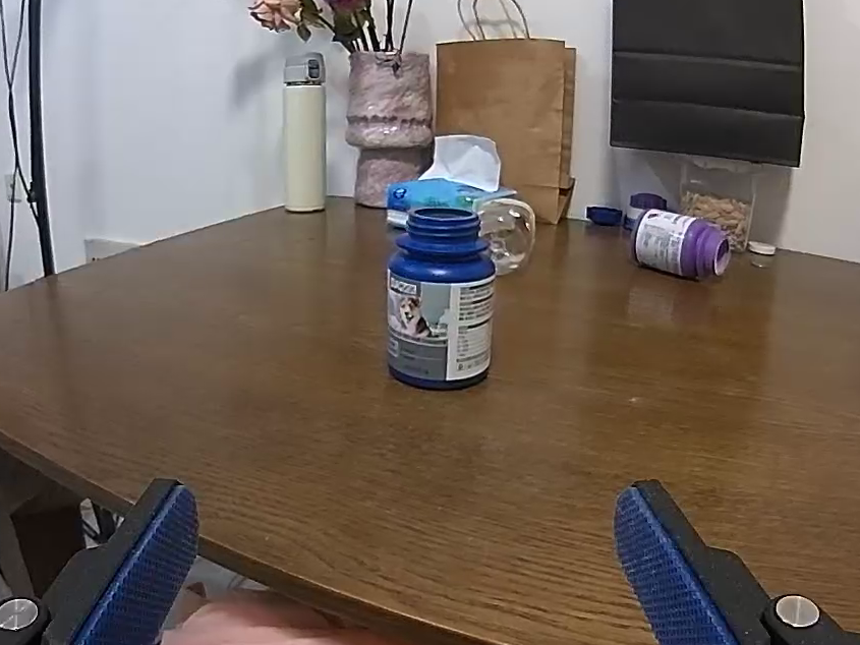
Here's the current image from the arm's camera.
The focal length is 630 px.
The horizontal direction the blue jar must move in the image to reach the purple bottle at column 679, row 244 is right.
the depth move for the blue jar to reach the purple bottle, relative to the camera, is farther
